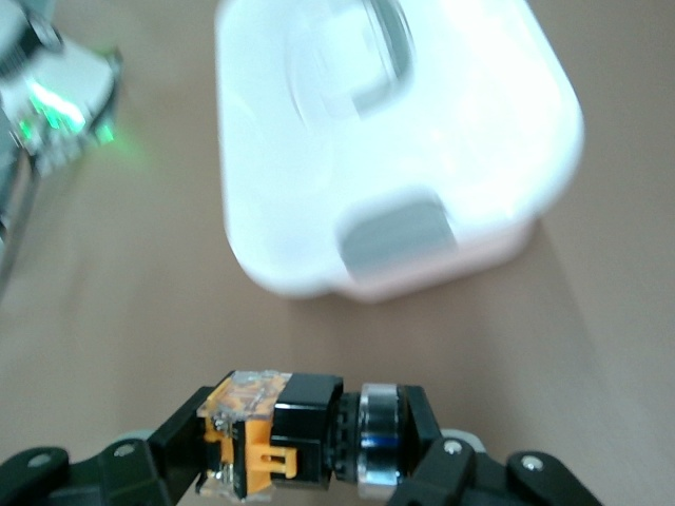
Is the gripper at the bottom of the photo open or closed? The gripper is closed around an object held between its fingers.
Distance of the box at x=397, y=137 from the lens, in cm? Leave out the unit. 26.0
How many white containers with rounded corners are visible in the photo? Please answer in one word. One
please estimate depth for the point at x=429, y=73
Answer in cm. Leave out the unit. 26.3
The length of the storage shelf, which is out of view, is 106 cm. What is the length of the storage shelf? 106 cm
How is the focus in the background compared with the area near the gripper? The background is blurry, whereas the area near the gripper is in sharper focus.
